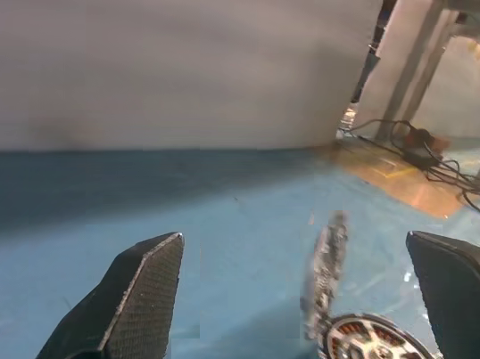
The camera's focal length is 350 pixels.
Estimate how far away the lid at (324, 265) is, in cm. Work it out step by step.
Actual size ≈ 8.7 cm
Edges: (308, 339), (337, 212)
Size in pixels = √((337 - 308)² + (339 - 212)²) = 130 px
Depth = focal length × actual size / size in pixels = 350 × 8.7 / 130 = 23.4 cm
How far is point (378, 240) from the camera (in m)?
0.478
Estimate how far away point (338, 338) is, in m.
0.251
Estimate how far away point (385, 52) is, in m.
0.881
